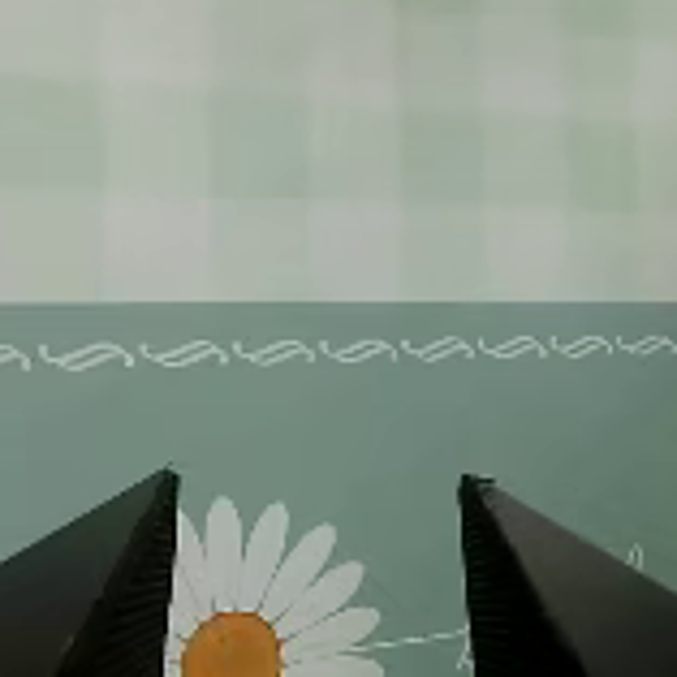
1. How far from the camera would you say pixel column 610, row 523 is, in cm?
43.5
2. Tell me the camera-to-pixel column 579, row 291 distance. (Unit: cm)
43.4
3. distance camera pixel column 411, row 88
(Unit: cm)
40.6
